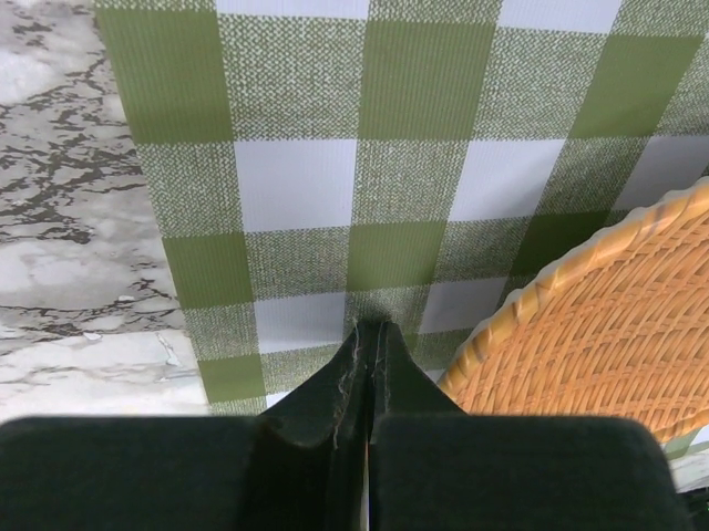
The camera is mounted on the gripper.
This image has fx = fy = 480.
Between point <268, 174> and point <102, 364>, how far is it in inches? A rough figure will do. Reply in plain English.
Looks like 3 inches.
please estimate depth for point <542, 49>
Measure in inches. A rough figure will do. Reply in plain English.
4 inches from the camera.
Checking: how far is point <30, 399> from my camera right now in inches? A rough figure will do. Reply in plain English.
The camera is 6 inches from point <30, 399>.
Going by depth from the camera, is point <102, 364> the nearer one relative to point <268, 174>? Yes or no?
No
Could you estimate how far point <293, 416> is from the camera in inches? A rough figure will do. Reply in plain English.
Approximately 3 inches.
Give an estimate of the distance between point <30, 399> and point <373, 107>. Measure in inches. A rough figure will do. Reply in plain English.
Close to 5 inches.
